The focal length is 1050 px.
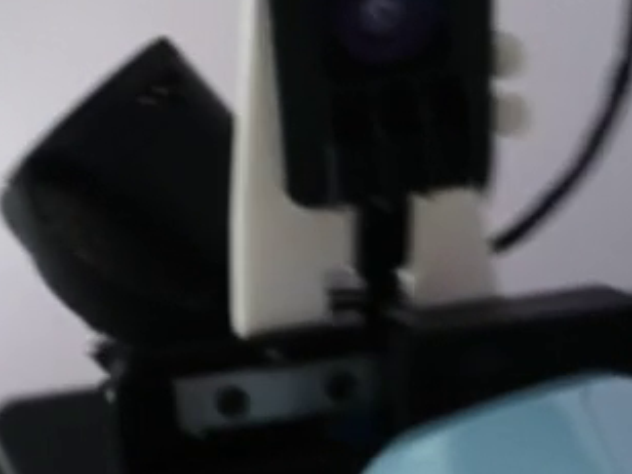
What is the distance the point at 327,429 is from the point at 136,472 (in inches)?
1.42

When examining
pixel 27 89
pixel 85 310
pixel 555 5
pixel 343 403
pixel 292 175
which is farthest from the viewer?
pixel 27 89

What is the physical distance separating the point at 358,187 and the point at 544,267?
49.8cm

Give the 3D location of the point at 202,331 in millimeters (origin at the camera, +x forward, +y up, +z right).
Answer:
(249, -23, -27)

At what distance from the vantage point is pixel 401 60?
161 millimetres

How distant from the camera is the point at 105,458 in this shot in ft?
0.494

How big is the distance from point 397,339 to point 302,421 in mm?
24

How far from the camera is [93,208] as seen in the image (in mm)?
248

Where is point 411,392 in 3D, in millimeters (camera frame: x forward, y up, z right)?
(177, -26, 16)

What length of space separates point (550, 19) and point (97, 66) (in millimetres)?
296

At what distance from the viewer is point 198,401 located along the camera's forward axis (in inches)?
7.30

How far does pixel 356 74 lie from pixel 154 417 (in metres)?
0.072

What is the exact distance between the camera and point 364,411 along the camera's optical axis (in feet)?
0.627

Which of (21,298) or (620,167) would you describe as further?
(21,298)

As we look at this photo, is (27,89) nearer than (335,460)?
No

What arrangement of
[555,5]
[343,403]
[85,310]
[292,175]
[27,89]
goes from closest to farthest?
1. [292,175]
2. [343,403]
3. [85,310]
4. [555,5]
5. [27,89]

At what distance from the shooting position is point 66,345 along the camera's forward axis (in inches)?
28.83

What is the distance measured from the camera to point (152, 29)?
2.218 ft

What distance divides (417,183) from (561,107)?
0.476 m

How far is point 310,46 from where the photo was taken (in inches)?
6.20

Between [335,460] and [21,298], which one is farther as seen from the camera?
[21,298]

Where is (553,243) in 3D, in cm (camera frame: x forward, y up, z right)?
(64.4, -0.3, 14.7)

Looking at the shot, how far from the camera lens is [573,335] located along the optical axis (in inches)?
7.01
